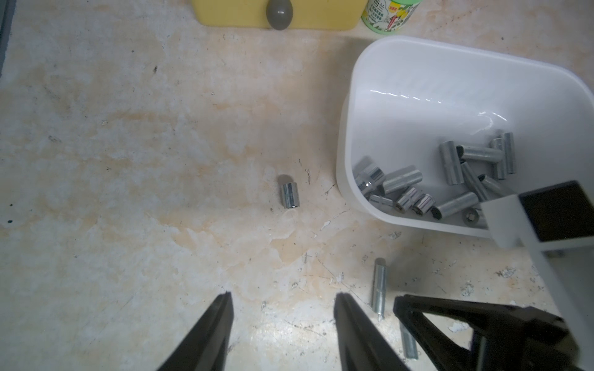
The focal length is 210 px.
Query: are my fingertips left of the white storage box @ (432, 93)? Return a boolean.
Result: true
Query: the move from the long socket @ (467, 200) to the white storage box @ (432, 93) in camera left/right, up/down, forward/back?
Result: left 2.9 cm, up 11.9 cm, forward 1.6 cm
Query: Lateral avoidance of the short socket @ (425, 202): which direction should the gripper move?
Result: left
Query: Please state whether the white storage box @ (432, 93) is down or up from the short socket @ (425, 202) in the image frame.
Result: up
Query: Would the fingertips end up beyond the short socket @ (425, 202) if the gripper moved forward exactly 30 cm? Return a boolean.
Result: true
